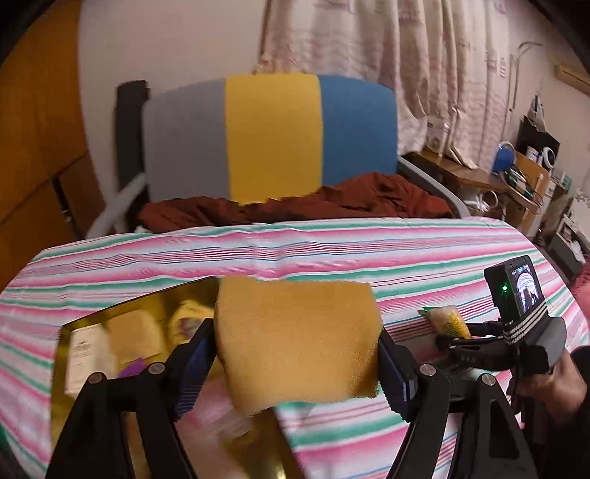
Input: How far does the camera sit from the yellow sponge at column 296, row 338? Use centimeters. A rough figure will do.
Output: 9 cm
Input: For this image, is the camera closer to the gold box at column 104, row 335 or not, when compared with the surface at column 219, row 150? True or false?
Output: true
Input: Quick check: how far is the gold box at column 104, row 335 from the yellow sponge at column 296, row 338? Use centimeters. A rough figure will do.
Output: 29 cm
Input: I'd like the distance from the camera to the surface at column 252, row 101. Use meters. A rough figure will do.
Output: 0.79 m
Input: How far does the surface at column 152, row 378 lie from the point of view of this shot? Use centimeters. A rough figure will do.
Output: 6 cm
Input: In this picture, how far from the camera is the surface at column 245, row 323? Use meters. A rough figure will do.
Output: 0.09 m
